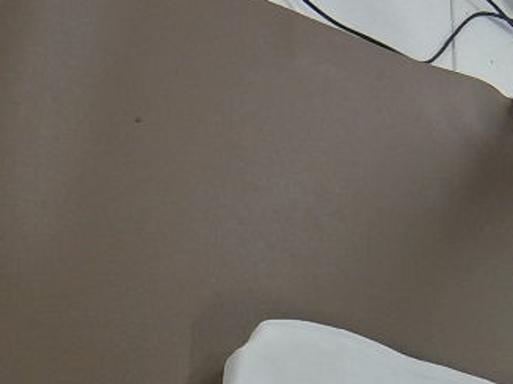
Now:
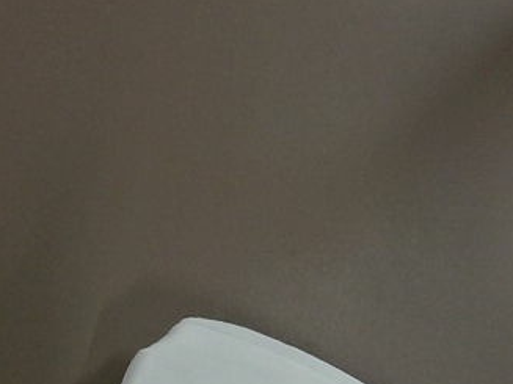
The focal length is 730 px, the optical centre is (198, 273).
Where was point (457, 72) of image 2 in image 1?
[432, 243]
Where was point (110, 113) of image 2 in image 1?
[169, 365]
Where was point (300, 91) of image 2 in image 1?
[313, 299]
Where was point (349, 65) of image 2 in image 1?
[346, 262]
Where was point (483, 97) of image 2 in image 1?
[457, 260]
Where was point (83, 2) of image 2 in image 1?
[126, 269]
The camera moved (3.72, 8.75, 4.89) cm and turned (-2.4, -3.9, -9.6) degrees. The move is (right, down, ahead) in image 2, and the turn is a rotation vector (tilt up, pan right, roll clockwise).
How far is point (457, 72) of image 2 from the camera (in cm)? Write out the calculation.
In image 1: (432, 243)
Lens distortion: small
Without the rotation = (432, 243) rotated by (2.4, 3.9, 9.6) degrees = (493, 256)
Shift in y = 256 - 72 = 184 px
Pixels from centre = 256 - 273 = -17 px
Depth = (focal length * move down - pixels from centre * move ahead) / shift = (730 * 8.75 - (-17) * 4.89) / 184 = (6387.5 - (-83.13)) / 184 = 6470.63 / 184 = 35.2 cm
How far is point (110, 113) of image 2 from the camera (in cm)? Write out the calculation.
In image 1: (169, 365)
Lens distortion: small
Without the rotation = (169, 365) rotated by (2.4, 3.9, 9.6) degrees = (206, 332)
Shift in y = 332 - 113 = 219 px
Pixels from centre = 332 - 273 = 59 px
Depth = (focal length * move down - pixels from centre * move ahead) / shift = (730 * 8.75 - 59 * 4.89) / 219 = (6387.5 - 288.51) / 219 = 6098.99 / 219 = 27.8 cm
